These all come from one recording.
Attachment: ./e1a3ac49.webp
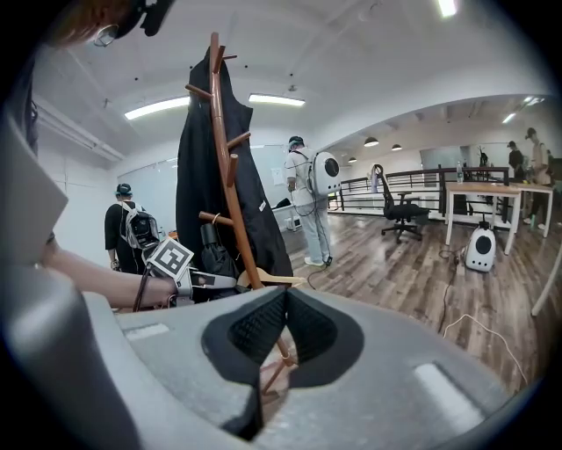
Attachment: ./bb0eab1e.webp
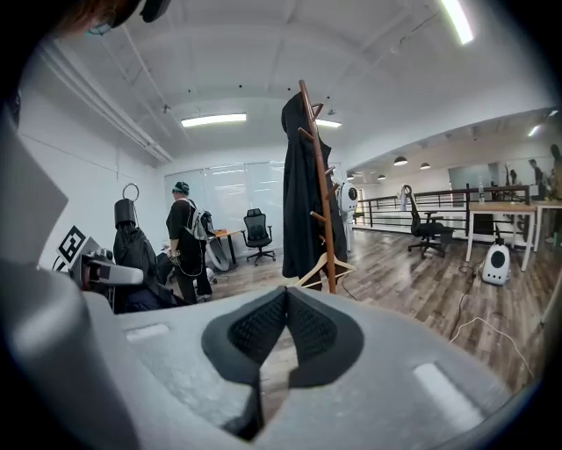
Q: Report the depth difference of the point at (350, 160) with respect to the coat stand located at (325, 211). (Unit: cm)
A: Depth difference is 350.0 centimeters.
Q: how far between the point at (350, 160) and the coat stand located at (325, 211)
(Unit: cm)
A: 464.3 centimeters
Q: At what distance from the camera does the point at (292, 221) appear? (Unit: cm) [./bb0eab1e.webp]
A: 63.5 centimeters.
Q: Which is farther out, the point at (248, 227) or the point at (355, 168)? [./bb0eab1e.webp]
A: The point at (355, 168) is the farther one.
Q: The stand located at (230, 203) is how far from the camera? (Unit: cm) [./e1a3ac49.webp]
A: Roughly 35.0 centimeters from the viewpoint.
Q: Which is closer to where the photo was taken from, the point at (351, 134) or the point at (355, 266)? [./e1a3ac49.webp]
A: It looks like the point at (355, 266) is nearer.
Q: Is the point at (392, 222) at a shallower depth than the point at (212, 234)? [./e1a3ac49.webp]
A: no
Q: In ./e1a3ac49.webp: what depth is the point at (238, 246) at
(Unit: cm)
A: Roughly 37.3 centimeters.
